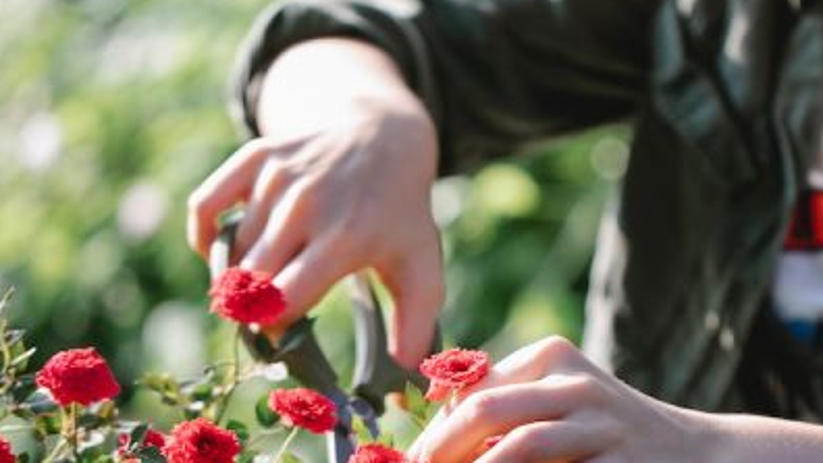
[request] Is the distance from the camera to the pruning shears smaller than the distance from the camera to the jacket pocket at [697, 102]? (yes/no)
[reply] Yes.
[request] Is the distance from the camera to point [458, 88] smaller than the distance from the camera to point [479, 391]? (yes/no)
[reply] No.
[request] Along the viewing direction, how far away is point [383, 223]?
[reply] That's 5.6 ft.
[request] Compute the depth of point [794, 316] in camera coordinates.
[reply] Depth: 6.4 ft.
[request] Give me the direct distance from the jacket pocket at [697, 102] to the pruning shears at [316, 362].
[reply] It's about 1.3 ft.
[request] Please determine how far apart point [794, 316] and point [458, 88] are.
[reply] It comes to 0.8 ft.
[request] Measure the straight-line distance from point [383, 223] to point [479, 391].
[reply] Somewhere around 0.9 ft.
